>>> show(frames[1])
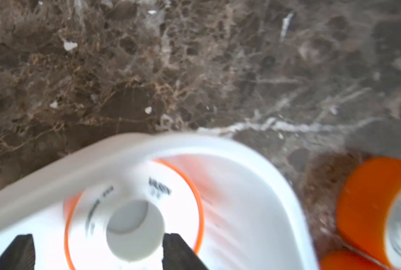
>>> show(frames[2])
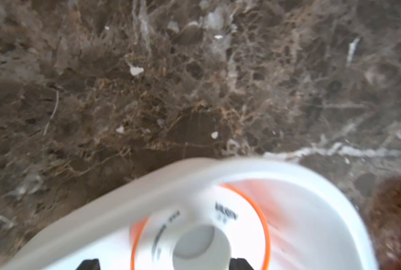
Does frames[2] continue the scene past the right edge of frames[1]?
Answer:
No.
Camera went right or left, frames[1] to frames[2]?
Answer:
Left.
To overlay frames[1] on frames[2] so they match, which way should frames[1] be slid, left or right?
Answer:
Right.
